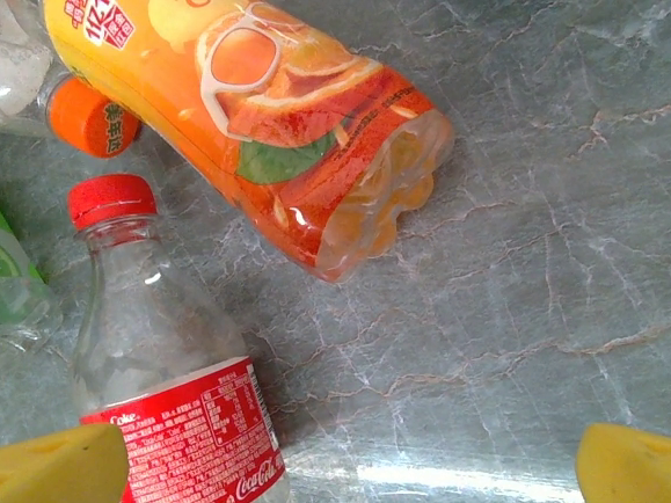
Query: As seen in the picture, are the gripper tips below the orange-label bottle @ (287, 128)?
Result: Yes.
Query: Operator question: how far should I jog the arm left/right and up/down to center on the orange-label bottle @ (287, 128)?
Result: Correction is 1.6 cm to the left and 5.6 cm up.
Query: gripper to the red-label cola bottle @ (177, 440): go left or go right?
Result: I'm going with left.
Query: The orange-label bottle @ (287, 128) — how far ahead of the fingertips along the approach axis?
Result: Approx. 5.0 cm.
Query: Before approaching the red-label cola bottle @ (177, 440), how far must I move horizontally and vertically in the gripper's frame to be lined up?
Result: Aligning the claw with the red-label cola bottle @ (177, 440) in gripper coordinates takes 5.5 cm to the left and 3.8 cm down.
